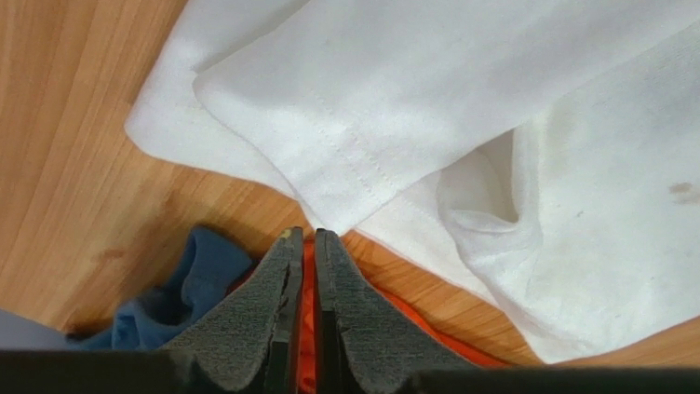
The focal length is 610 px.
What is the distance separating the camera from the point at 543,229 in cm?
20.8

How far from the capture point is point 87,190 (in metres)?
0.24

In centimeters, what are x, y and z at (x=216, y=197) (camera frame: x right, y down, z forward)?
(-5.2, 0.0, 23.2)

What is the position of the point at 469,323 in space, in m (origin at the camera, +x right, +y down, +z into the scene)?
(0.054, 0.057, 0.281)

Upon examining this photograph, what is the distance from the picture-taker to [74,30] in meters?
0.17

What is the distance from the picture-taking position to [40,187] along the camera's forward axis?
0.790ft

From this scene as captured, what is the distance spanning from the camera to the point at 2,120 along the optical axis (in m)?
0.21

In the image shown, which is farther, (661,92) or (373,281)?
(373,281)

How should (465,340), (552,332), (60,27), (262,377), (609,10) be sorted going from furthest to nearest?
(465,340), (552,332), (60,27), (609,10), (262,377)

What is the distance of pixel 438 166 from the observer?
181mm

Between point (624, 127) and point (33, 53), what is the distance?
18.0 centimetres

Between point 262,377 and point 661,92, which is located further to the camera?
point 661,92

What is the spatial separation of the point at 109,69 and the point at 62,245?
12.4cm

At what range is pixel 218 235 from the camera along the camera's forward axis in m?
0.24

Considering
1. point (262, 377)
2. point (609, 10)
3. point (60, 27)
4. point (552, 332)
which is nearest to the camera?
point (262, 377)

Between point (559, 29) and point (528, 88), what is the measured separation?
0.058 feet

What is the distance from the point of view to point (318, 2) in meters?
0.15

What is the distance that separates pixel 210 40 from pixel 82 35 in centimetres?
4.8

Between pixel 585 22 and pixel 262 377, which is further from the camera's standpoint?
pixel 585 22

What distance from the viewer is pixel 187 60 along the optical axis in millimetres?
163

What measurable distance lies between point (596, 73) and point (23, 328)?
0.35m

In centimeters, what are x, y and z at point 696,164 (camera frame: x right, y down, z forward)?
(10.2, -1.0, 18.4)

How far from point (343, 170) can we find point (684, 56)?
0.09 metres
